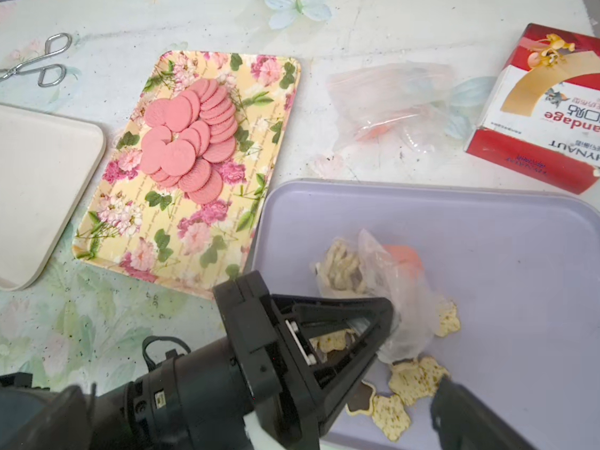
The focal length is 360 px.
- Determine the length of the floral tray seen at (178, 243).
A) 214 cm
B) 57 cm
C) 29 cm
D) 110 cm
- C
